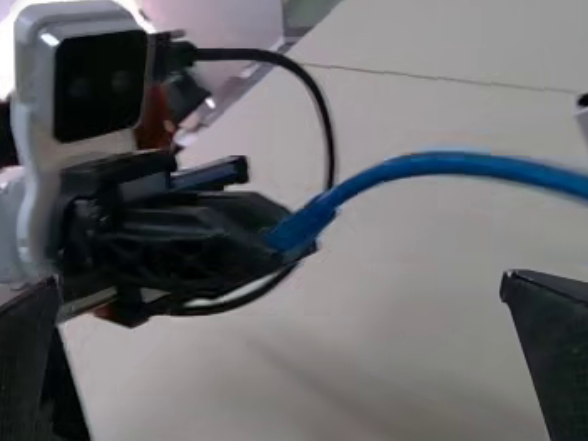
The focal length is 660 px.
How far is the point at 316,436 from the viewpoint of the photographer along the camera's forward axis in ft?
1.100

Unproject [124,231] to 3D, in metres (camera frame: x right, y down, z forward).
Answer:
(-0.057, 0.004, 0.218)

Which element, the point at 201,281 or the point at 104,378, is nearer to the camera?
the point at 201,281

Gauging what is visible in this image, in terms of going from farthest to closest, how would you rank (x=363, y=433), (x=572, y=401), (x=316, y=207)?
(x=363, y=433), (x=316, y=207), (x=572, y=401)

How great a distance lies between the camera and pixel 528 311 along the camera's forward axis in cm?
10.1

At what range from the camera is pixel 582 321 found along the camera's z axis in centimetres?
8.6

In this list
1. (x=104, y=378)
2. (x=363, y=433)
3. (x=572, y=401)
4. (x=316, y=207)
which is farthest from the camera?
(x=104, y=378)

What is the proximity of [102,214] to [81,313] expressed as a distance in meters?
0.041

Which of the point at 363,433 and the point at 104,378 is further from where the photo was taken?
the point at 104,378

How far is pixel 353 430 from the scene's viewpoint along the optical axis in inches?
12.82

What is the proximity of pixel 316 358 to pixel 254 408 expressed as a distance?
0.045 metres

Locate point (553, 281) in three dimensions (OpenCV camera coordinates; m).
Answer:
(0.037, 0.009, 0.099)

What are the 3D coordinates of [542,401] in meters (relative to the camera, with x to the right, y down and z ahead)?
(0.035, 0.026, 0.098)

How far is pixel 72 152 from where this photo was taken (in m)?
0.238

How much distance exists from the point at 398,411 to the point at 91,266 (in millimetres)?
171

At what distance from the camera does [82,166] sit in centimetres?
23.7

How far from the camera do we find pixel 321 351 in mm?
375

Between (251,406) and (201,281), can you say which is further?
(251,406)

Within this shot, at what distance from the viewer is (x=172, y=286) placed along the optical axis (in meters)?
0.213

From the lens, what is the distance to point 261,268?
7.50 inches

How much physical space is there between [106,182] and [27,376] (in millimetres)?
147

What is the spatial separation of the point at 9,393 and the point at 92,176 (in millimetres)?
157

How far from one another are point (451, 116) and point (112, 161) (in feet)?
0.994
